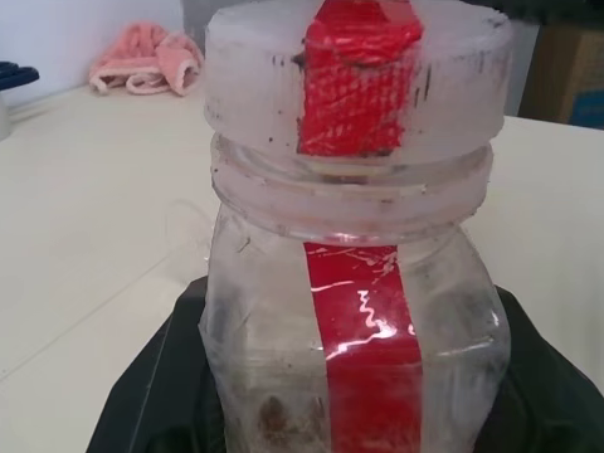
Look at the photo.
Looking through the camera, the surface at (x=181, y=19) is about 85.7 cm away.
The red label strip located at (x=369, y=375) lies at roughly 5.8 cm from the camera.
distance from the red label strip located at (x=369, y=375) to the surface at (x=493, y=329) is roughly 1.8 cm
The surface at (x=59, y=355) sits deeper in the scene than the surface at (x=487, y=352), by 20.1 cm.
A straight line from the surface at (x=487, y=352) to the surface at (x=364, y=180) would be 2.6 cm long.
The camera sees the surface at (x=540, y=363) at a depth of 6.5 cm.
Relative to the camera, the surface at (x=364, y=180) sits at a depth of 5.9 cm.
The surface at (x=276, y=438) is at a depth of 6.3 cm.
